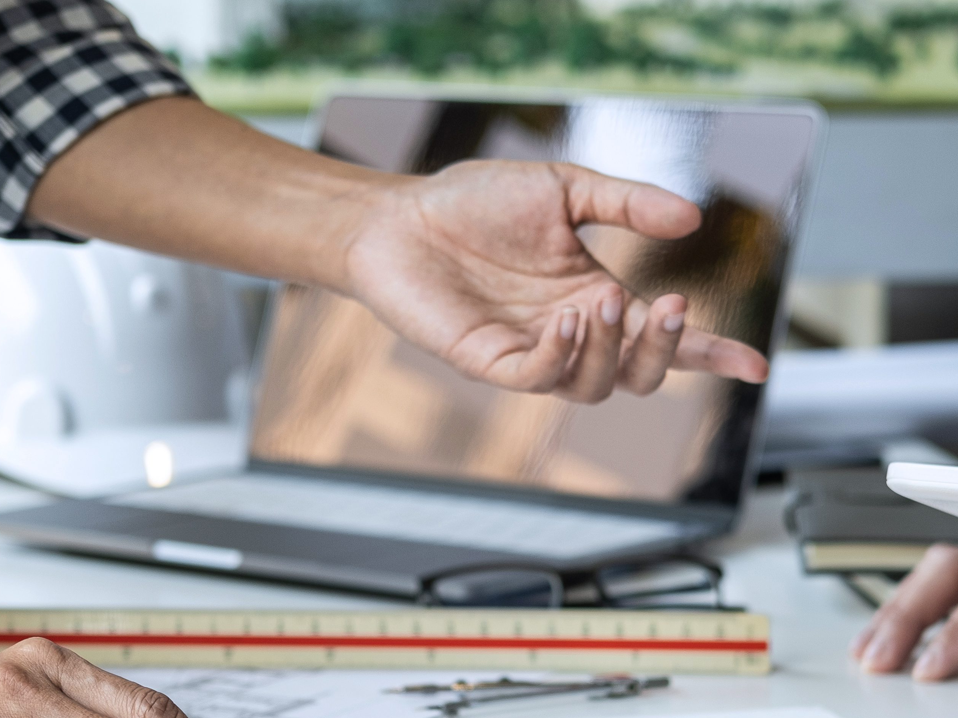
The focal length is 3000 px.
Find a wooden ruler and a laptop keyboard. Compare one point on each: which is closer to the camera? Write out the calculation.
Wooden ruler: at (379, 641), depth ~ 109.7 cm
Laptop keyboard: at (412, 513), depth ~ 134.4 cm
Depths: 109.7 < 134.4
Closer: wooden ruler
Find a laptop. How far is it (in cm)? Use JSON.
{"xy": [472, 444], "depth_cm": 139.2}
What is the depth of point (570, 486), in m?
1.361
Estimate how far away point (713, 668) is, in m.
1.090
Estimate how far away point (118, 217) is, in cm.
115.1
